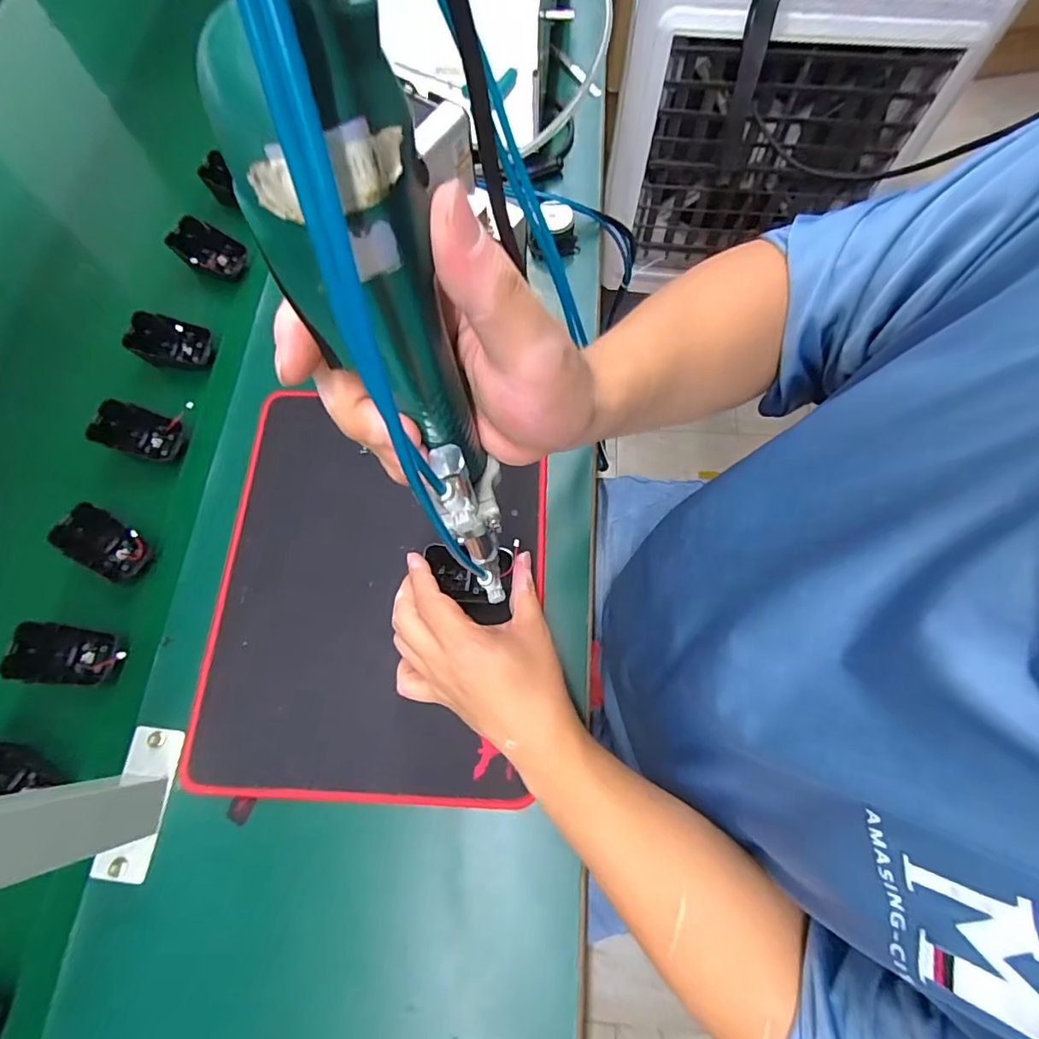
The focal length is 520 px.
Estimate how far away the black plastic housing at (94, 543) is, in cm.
43.5
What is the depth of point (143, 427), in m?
0.450
